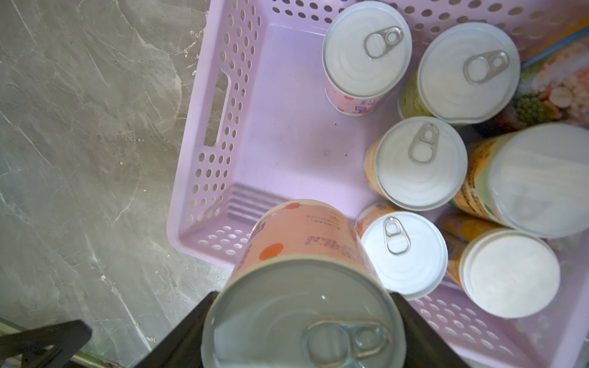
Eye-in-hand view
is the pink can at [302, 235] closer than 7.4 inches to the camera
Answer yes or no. yes
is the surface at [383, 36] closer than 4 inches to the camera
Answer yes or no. no
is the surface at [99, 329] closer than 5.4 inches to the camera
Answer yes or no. no
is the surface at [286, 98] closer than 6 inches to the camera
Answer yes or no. no
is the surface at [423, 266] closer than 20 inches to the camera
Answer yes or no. yes
